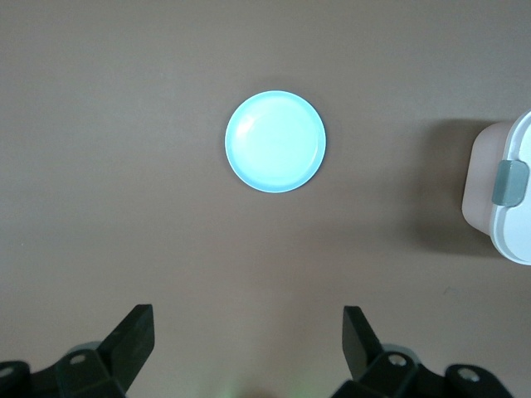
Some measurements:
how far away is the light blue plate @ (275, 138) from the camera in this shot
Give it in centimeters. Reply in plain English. The z-distance from the camera to the light blue plate @ (275, 138) is 59.6 centimeters.
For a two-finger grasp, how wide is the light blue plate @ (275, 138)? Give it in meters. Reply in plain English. The real-world width of the light blue plate @ (275, 138) is close to 0.185 meters.
